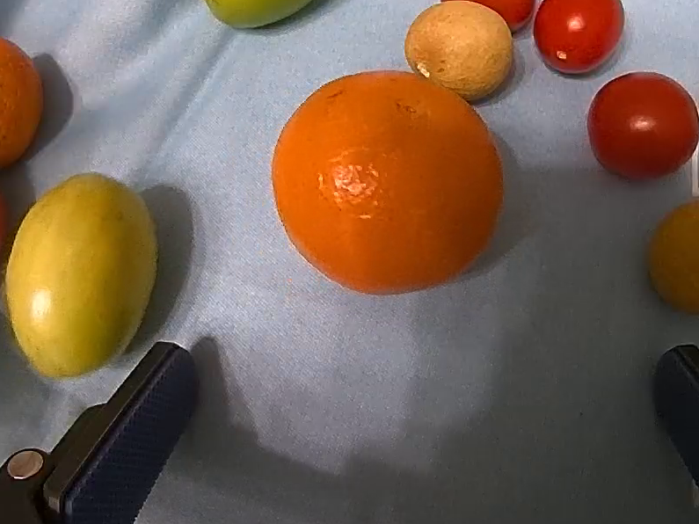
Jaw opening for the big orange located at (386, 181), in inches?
It's about 1.7in across.
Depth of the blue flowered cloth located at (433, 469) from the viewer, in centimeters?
9.9cm or so.
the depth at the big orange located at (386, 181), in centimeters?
The big orange located at (386, 181) sits about 8.9cm away.
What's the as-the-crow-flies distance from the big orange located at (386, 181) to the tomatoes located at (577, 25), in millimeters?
Close to 78mm.
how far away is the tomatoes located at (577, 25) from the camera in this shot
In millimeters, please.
135mm or so.
